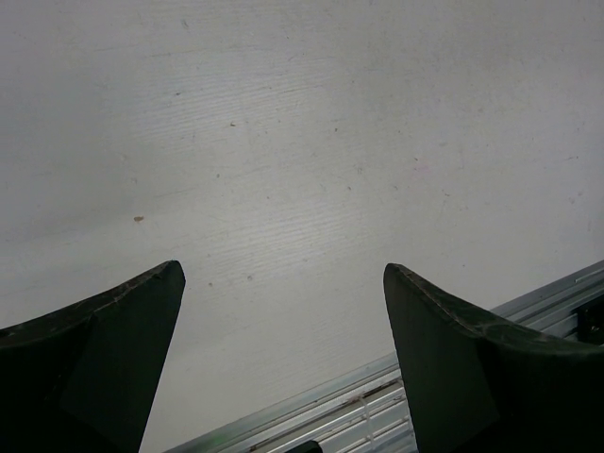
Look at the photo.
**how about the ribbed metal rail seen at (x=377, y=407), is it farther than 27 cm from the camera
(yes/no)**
yes

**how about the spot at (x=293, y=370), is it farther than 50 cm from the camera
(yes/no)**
no

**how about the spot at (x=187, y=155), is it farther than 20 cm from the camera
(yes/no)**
yes

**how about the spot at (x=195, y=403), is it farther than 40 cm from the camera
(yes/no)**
no

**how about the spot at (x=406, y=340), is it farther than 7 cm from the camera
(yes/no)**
yes

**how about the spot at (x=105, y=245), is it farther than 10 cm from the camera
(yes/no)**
yes

